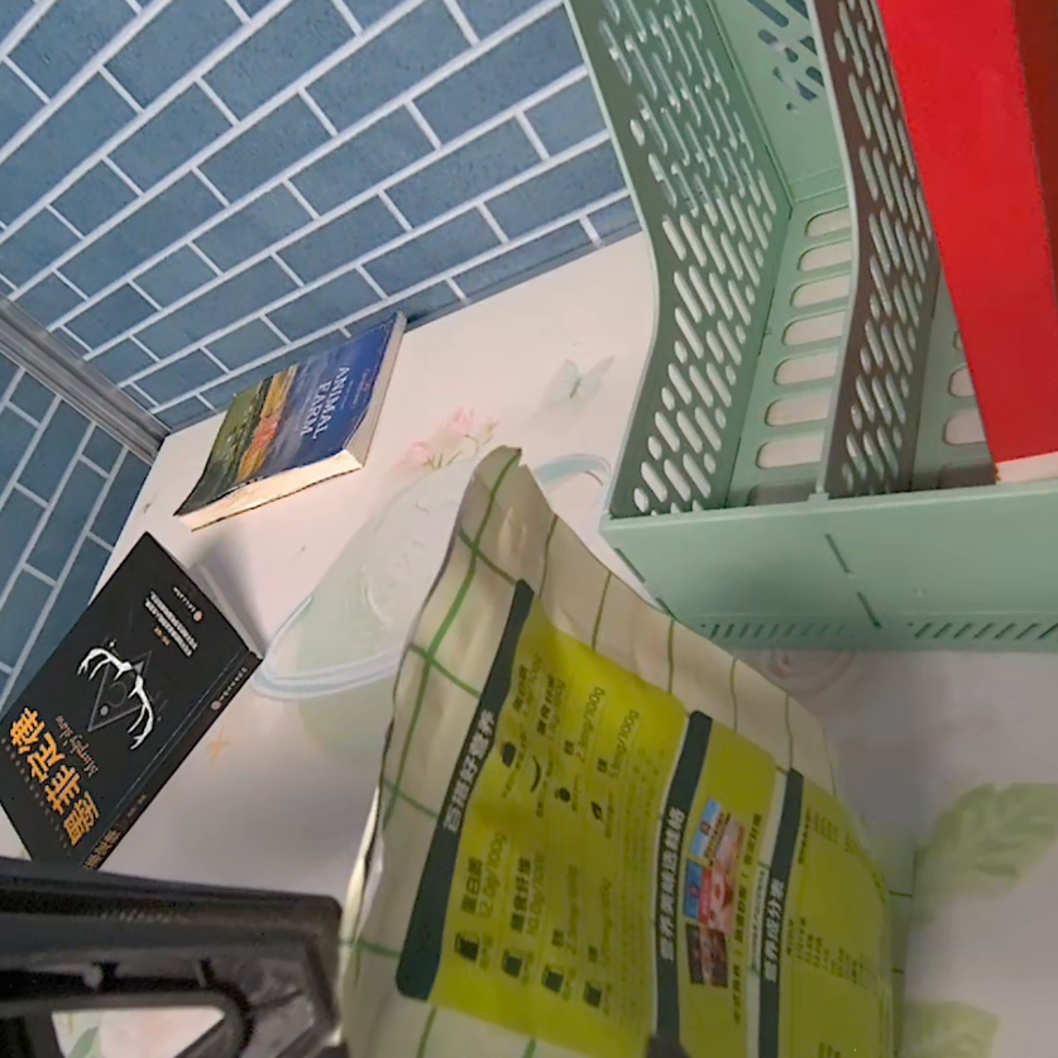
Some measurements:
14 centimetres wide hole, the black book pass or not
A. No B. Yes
A. No

